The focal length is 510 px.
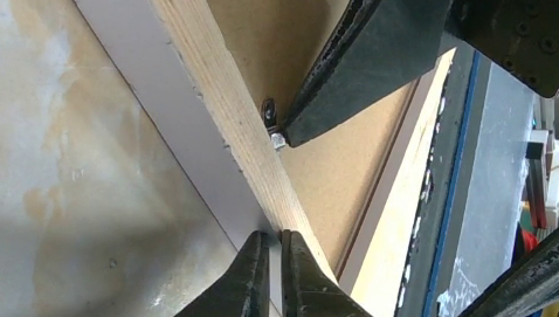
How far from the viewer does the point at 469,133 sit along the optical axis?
1.430 feet

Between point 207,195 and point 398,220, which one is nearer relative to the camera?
point 207,195

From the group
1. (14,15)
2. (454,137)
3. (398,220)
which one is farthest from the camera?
(454,137)

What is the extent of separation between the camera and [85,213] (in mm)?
113

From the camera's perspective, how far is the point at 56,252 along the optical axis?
0.107 meters

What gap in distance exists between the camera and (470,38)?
0.595 ft

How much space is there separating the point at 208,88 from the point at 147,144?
0.079ft

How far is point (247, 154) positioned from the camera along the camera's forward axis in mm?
132

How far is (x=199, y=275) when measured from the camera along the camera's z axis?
0.150 meters

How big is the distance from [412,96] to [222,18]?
0.588ft

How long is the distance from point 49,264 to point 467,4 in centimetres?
15.0

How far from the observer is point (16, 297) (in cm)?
10.0

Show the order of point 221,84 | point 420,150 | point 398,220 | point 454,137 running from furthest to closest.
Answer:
point 454,137
point 420,150
point 398,220
point 221,84

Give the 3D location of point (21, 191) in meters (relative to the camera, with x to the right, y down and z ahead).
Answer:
(-0.051, 0.007, 0.100)

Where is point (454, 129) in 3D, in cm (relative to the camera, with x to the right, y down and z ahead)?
(14.1, -2.3, 40.8)

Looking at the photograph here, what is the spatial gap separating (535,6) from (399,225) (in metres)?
0.181

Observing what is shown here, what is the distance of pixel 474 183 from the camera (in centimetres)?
47.9

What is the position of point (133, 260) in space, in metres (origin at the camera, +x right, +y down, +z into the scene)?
(-0.037, 0.026, 0.127)

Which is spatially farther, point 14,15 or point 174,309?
point 174,309

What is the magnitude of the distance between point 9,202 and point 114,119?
0.099 ft

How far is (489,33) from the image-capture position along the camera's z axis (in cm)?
17.3

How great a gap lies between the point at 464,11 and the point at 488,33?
0.036 ft
